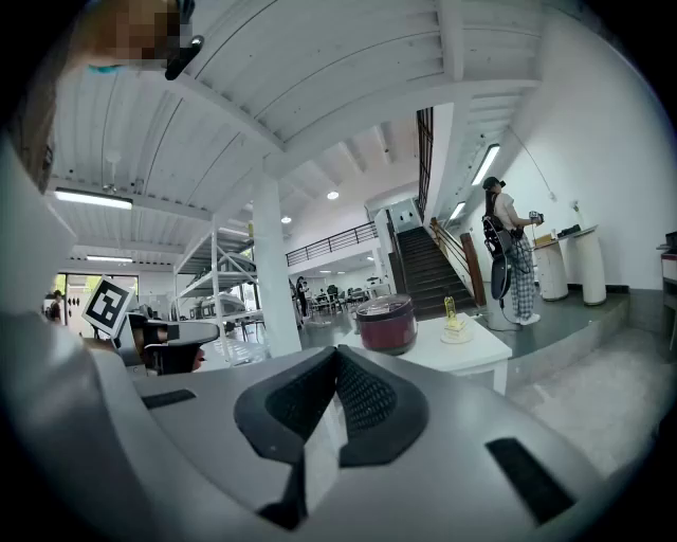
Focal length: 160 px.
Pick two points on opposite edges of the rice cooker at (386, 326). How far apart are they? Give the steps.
Physical size ≈ 24.5 cm
Endpoints: (358, 332), (415, 320)
Apparent size = sqrt((415 - 358)^2 + (332 - 320)^2) = 58 px
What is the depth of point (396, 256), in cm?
292.2
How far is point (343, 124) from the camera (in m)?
1.323
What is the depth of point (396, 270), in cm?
289.6
